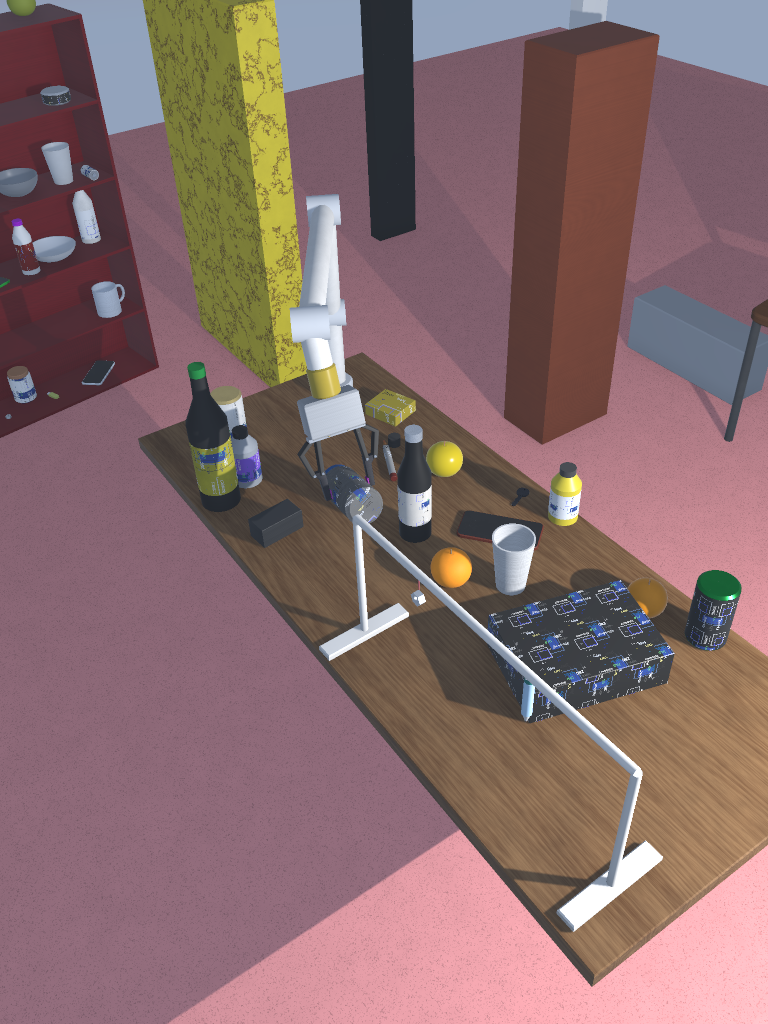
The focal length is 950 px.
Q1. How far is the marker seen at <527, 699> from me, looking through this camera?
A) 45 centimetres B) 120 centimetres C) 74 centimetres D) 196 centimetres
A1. B

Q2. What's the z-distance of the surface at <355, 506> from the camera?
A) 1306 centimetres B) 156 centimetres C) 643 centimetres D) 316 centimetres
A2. B

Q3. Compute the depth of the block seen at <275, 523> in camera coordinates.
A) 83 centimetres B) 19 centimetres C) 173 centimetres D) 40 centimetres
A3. C

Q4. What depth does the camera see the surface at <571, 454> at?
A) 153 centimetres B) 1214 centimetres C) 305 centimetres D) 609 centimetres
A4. C

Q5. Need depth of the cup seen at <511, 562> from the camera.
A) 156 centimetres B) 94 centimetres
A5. A

